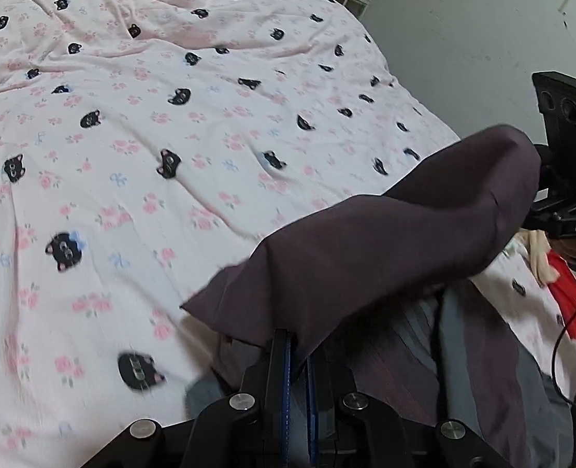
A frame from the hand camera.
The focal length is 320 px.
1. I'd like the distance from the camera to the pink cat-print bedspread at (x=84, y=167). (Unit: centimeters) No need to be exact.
around 25 cm
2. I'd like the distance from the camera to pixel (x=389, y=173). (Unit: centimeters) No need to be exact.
around 43 cm
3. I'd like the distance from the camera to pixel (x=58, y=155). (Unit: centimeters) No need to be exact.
around 25 cm
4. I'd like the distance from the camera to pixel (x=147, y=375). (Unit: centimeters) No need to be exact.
around 16 cm
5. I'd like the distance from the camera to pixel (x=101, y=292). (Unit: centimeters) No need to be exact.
around 19 cm
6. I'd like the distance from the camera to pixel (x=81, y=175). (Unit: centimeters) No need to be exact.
around 25 cm
